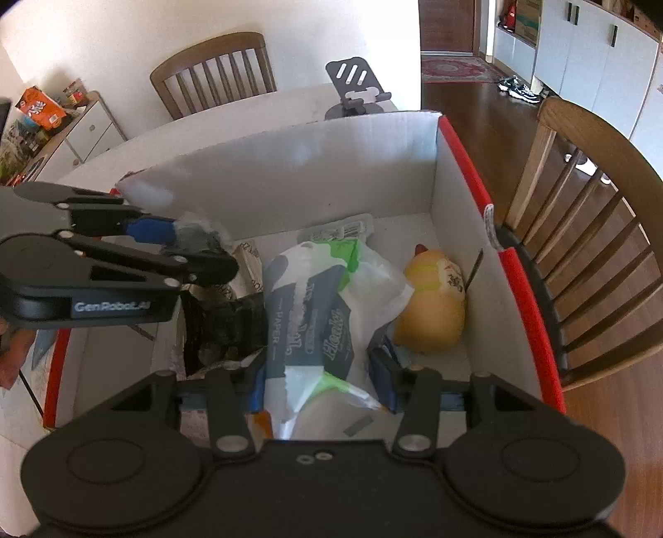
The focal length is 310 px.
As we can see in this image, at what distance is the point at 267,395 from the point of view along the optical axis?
10.1 cm

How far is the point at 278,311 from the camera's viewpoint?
0.388ft

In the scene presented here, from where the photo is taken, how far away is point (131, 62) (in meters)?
0.668

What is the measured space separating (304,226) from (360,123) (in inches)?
4.32

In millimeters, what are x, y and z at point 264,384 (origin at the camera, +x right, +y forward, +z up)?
(-21, 103, -34)

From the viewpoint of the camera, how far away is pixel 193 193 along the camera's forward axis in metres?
0.234

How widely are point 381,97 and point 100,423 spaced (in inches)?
14.78

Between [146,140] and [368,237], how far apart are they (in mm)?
425

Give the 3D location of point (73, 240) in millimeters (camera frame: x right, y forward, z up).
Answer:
(-104, 94, 20)

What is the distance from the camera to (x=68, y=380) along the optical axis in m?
0.134

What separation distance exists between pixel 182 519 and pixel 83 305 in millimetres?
86

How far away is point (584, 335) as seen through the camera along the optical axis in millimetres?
379

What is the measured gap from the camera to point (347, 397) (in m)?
0.102

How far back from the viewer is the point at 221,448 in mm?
55

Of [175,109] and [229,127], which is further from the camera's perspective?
[175,109]

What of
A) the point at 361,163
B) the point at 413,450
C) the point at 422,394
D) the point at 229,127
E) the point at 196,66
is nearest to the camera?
the point at 413,450

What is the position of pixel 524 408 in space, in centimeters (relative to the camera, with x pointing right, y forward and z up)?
(5.5, 6.6, -3.3)

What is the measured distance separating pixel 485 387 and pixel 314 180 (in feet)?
0.686

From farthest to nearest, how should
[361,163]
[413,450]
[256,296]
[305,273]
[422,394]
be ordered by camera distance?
[361,163]
[256,296]
[305,273]
[422,394]
[413,450]

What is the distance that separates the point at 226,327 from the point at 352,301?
80 mm

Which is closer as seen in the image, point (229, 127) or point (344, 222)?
point (344, 222)

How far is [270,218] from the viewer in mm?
267

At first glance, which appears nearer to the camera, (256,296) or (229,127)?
(256,296)
